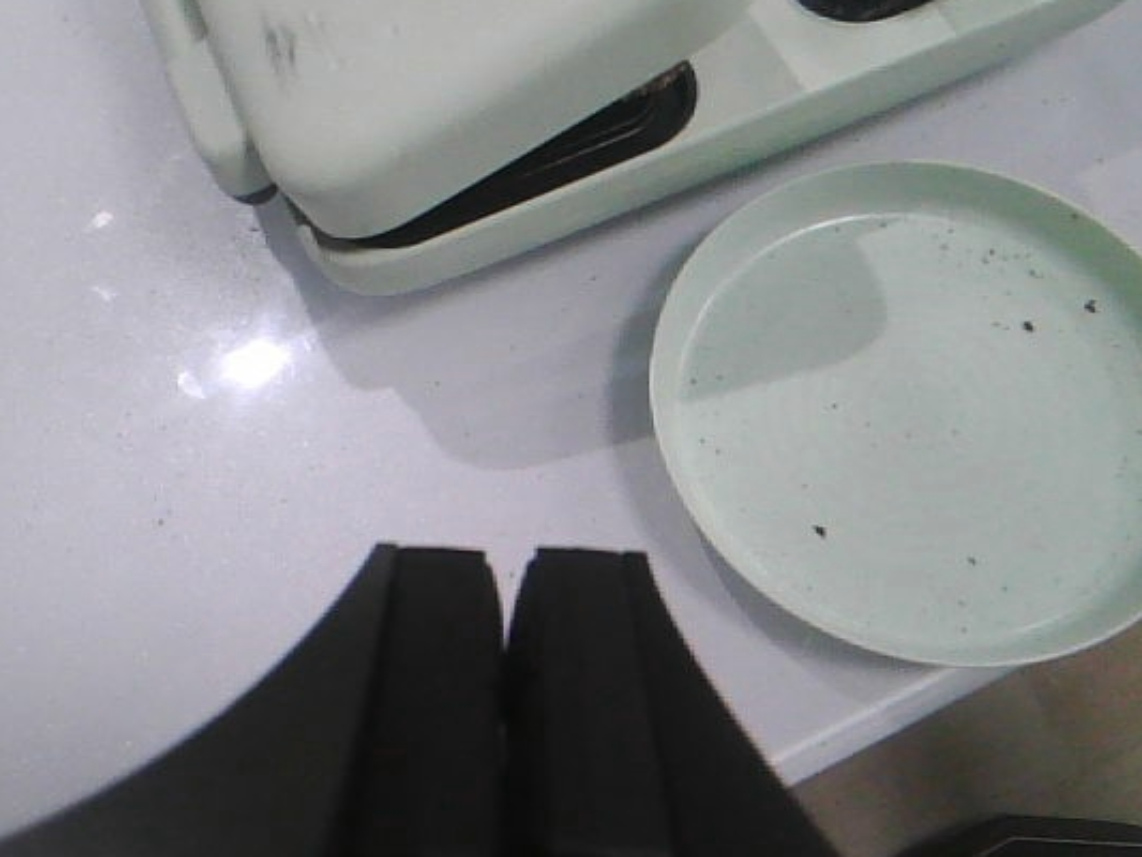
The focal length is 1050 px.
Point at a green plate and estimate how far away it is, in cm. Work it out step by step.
Position in the image: (926, 378)
Opposite edges: (923, 163), (923, 660)
Size in pixels = 660 - 163 = 497 px
Real size ~ 18.0 cm
Depth = focal length * real size / size in pixels = 1050 * 18.0 / 497 = 38.0 cm
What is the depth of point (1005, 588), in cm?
34.2
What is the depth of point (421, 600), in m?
0.103
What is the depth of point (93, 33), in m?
0.473
